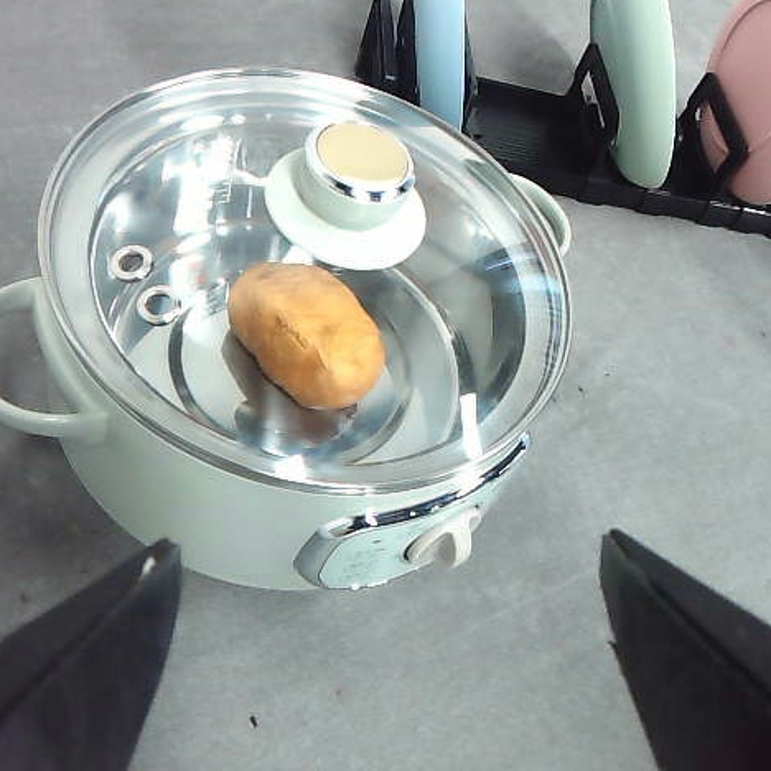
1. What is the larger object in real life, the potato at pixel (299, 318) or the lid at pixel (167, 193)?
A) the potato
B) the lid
B)
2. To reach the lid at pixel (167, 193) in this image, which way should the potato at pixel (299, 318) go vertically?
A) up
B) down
A)
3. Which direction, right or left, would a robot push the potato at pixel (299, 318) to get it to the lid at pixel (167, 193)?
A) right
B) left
B)
